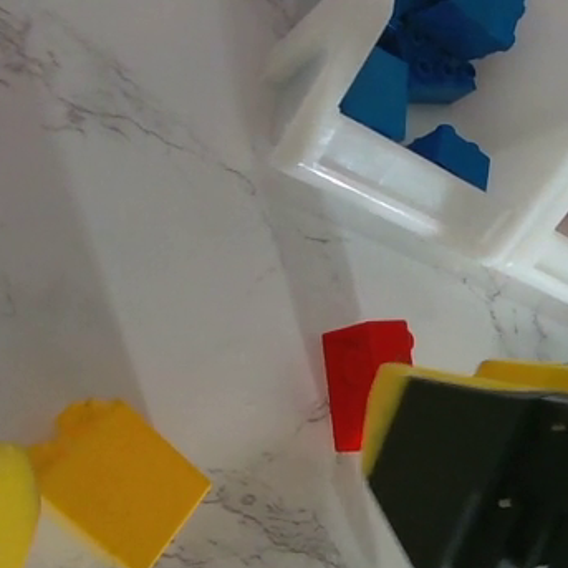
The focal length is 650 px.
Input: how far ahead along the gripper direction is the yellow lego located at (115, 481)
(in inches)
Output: Close to 2.2 in.
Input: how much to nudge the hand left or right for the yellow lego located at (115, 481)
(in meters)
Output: Approximately 0.067 m to the left.
